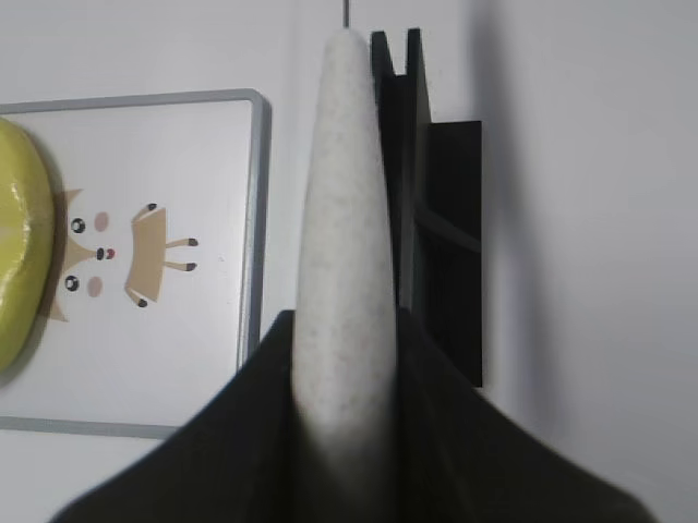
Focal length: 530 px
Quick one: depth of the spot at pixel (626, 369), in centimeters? Around 28.7cm.
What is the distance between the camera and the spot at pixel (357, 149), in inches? Around 4.3in.
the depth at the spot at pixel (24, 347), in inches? Around 13.9in.
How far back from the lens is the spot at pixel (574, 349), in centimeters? Around 29.3cm.
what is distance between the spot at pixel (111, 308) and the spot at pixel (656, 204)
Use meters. Around 0.328m.
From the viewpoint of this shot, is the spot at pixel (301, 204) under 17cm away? No.
